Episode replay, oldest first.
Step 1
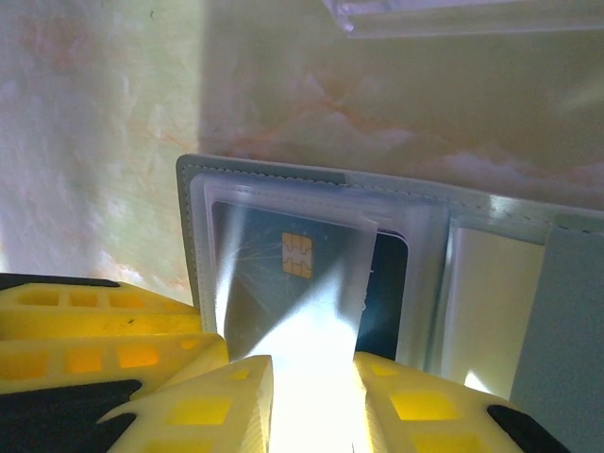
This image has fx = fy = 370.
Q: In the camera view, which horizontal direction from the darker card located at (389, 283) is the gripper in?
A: Left.
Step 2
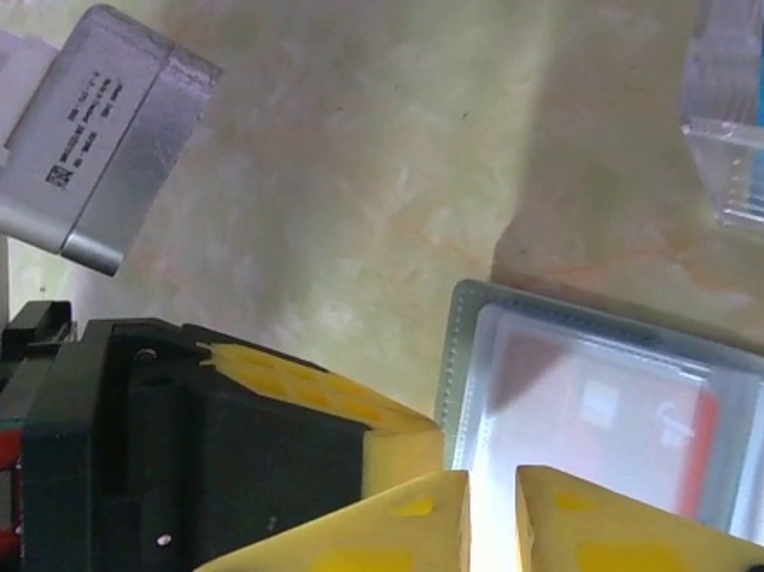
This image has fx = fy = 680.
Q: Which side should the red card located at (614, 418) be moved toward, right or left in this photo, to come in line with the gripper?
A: Left.
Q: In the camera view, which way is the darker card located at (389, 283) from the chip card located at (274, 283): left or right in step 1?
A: Right.
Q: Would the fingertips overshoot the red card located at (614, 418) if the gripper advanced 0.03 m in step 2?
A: Nope.
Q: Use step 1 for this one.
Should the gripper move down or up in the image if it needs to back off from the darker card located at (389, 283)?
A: Down.
